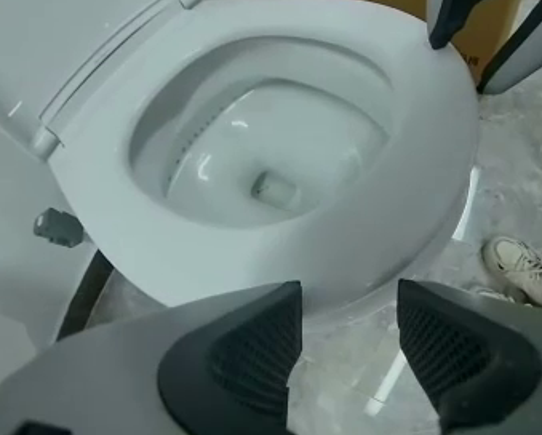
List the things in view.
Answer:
Toilet, gripper fingers, shoe, tiled floor, cardboard-coloured object
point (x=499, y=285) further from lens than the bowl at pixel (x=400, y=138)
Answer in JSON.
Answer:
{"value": true}
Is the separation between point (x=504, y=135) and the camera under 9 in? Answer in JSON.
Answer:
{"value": false}
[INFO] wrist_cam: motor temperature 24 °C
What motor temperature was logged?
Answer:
24 °C
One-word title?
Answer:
Toilet
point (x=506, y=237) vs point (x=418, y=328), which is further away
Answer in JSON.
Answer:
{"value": "point (x=506, y=237)"}
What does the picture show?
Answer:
A white toilet with its seat down is seen from above, with dark-tipped gripper fingers in the foreground and a shoe on the shiny floor.
